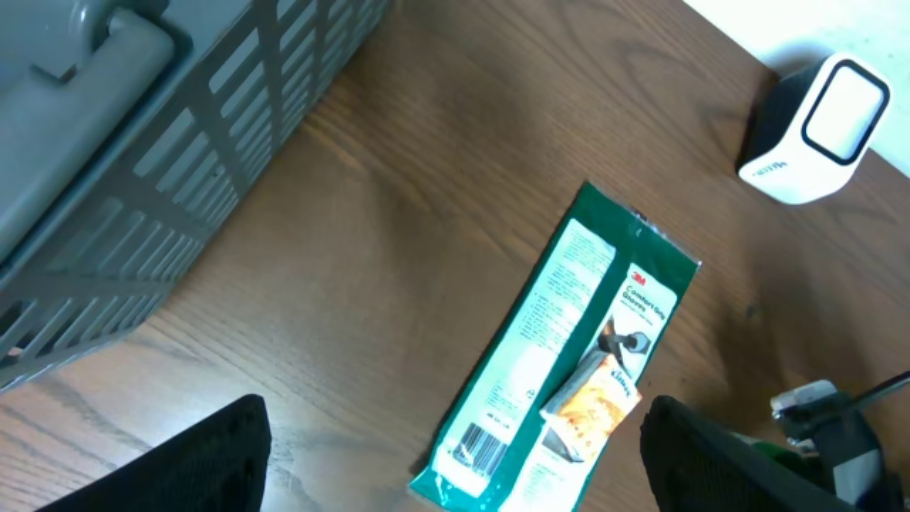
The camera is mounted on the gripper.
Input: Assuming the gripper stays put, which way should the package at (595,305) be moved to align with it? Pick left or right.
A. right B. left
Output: B
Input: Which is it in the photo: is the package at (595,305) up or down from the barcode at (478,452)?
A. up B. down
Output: A
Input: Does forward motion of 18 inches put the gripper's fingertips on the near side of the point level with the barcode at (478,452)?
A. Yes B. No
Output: B
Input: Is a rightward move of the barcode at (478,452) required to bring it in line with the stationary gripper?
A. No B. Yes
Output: A
